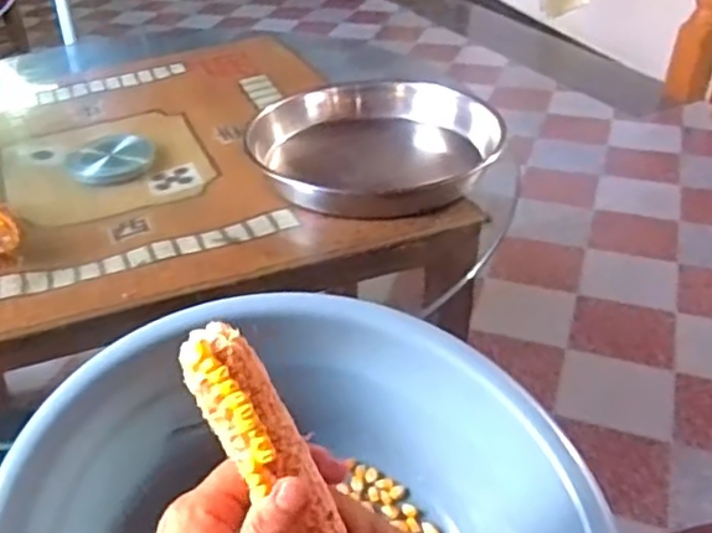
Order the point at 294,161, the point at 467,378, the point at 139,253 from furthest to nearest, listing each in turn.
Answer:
the point at 294,161, the point at 139,253, the point at 467,378

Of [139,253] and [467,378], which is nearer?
[467,378]

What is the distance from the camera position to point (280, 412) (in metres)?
0.338

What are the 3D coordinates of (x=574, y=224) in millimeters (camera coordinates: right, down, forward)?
(493, -96, 1864)

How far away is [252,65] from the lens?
1121 millimetres

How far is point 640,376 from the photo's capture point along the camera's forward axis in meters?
1.427

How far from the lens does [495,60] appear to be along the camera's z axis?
2.840m

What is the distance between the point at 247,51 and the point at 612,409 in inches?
35.24

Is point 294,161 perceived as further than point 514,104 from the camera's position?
No

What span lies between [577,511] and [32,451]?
322 mm

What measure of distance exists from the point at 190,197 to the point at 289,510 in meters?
0.574

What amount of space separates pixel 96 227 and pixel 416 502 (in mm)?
451

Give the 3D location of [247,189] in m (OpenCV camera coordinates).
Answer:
(-0.130, -0.089, 0.843)

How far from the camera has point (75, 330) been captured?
64.0 centimetres

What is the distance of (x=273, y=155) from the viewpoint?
2.795 ft

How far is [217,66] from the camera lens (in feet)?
3.704

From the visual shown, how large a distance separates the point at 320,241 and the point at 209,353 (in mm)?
435

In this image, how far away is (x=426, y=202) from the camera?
792mm

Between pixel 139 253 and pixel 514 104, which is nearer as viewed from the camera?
pixel 139 253

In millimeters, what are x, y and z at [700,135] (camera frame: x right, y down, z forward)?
(1018, -398, 2499)

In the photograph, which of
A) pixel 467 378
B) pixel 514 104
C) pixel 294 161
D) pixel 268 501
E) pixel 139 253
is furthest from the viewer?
pixel 514 104

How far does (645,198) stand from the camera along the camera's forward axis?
6.647ft

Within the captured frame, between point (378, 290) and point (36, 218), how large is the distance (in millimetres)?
842
